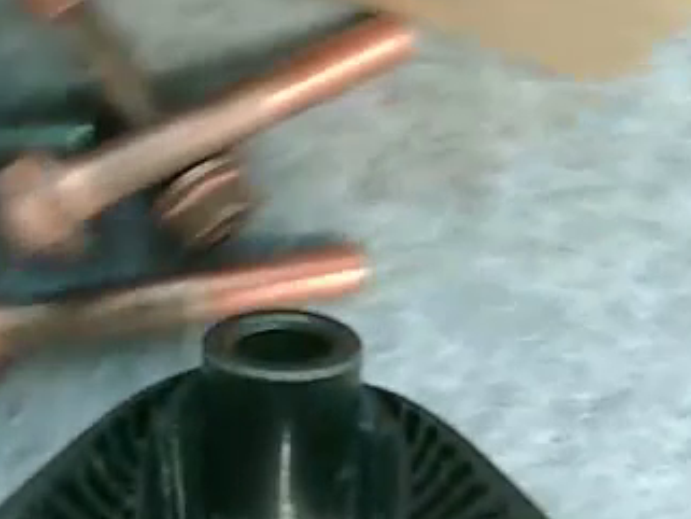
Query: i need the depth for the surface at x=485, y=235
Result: 6.8 in.
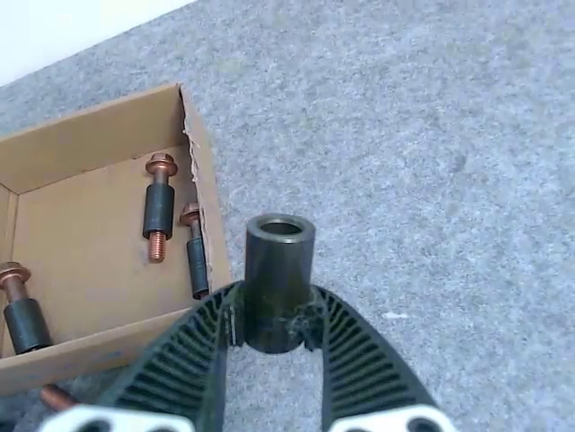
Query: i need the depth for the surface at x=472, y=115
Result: 10.5 in.
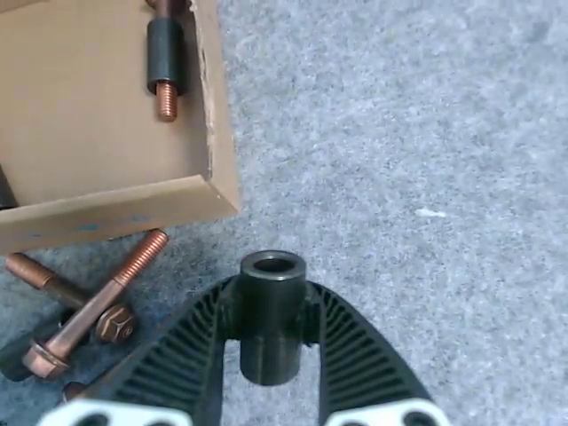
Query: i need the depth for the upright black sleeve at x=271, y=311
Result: 4.4 in.
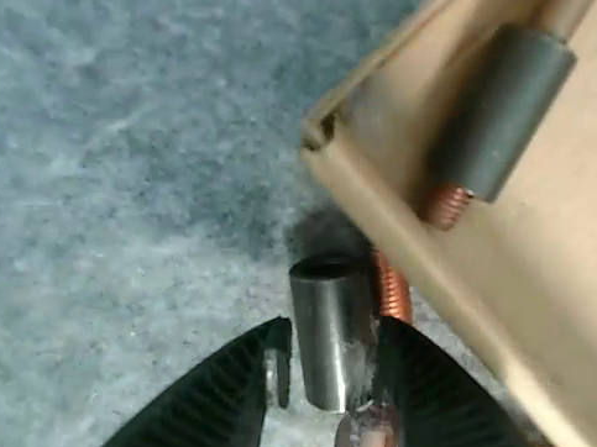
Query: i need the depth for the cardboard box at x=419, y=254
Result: 3.2 in.
